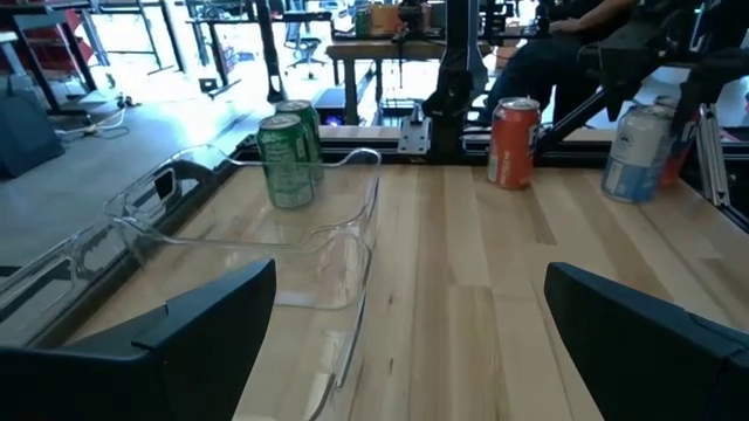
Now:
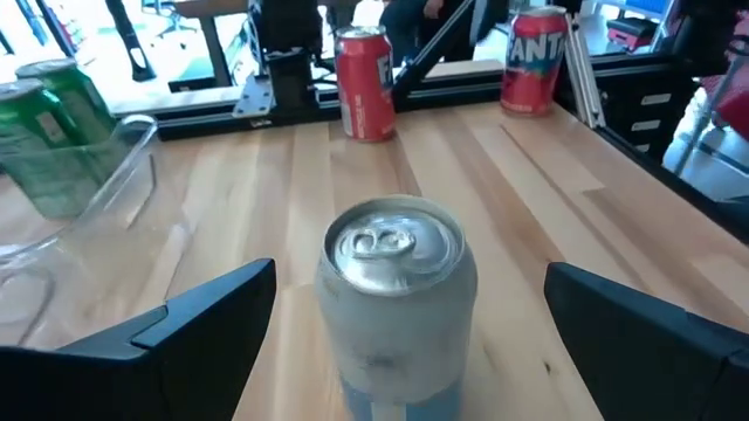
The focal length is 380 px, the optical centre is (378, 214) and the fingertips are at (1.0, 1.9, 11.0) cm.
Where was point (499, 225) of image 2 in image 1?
[619, 272]
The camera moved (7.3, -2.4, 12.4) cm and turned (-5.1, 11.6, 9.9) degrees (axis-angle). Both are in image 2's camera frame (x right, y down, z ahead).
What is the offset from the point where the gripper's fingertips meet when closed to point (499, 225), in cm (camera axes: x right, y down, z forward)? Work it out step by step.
Same point in image 1: (619, 272)
Lens distortion: small, but the point shifts too little to triangulate reliably
Depth by eye: about 32.9 cm
Right of the camera = (x - centre x) * depth / focal length = (499 - 378) * 32.9 / 380 = 10.5 cm
Down from the camera = (y - centre y) * depth / focal length = (225 - 214) * 32.9 / 380 = 1.0 cm
From the fingertips = (right, down, depth) - fingertips = (10.5, 1.0, 32.9) - (1.0, 1.9, 11.0) = (9.5, -0.9, 21.9) cm
Is that point where the fingertips would close? no
